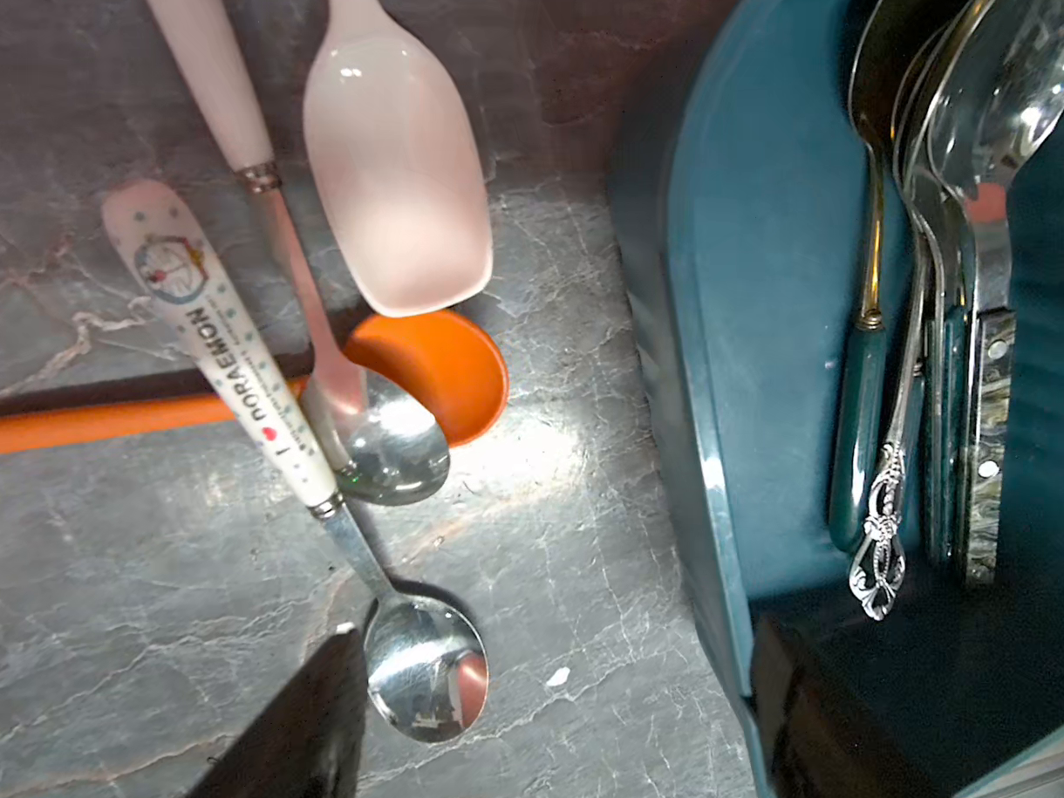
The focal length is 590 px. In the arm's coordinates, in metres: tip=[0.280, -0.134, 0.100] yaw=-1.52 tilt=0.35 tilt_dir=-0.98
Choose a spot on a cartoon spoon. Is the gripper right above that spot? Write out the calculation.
Cartoon spoon: at (242, 368)
Spot straight below the gripper: (485, 444)
Error right in the picture ≈ -0.056 m
Error up in the picture ≈ 0.029 m
Picture right, in the arm's axes = (cos(yaw), sin(yaw)) = (cos(-1.52), sin(-1.52)) = (0.051, -0.999)
Picture up, in the arm's axes = (-sin(yaw), cos(yaw)) = (0.999, 0.051)
Move = error right × picture right + error up × picture up = -0.056 × (0.051, -0.999) + 0.029 × (0.999, 0.051) = (0.026, 0.057) m
Target = tip + move = (0.280, -0.134) + (0.026, 0.057) = (0.306, -0.077) m
Length of the move = √(0.026² + 0.057²) = 0.063 m
Lined up (within 0.02 m)? 0.063 ≥ 0.02, so no
